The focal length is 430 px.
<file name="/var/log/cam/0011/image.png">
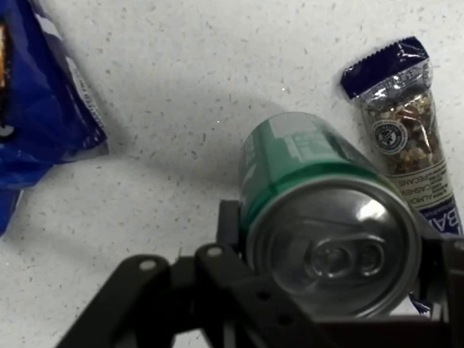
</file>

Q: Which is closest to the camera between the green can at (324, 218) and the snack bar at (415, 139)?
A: Going with the green can.
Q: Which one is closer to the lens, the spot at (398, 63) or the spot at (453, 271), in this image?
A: the spot at (453, 271)
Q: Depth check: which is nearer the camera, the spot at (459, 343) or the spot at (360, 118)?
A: Closer: the spot at (459, 343)
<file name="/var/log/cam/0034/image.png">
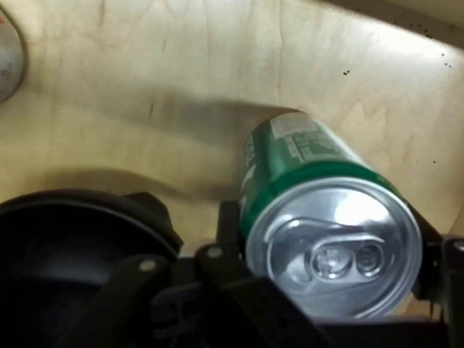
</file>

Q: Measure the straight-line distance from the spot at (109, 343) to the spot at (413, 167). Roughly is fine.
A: About 19 centimeters.
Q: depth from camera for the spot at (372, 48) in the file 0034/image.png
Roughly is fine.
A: Roughly 21 centimeters from the viewpoint.
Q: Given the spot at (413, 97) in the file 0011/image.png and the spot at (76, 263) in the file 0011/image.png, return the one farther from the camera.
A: That's the spot at (76, 263) in the file 0011/image.png.
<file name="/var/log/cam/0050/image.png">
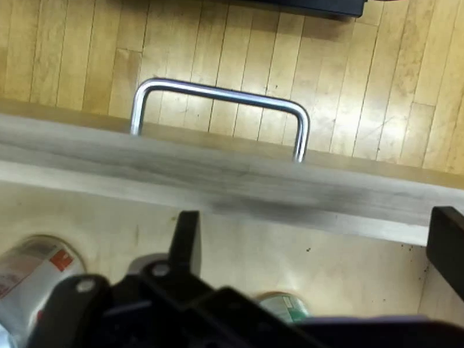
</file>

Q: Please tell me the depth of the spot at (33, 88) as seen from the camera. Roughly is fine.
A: The camera is 96 centimeters from the spot at (33, 88).
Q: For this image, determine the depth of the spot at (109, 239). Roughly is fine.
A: 29 centimeters from the camera.
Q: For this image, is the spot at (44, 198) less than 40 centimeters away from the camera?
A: yes
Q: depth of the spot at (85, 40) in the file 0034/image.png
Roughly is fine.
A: Roughly 21 centimeters.
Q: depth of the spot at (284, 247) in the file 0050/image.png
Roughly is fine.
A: Looks like 30 centimeters.
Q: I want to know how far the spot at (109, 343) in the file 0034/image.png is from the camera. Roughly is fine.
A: I'd estimate 9 centimeters.
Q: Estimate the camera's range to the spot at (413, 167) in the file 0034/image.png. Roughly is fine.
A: I'd say 23 centimeters.
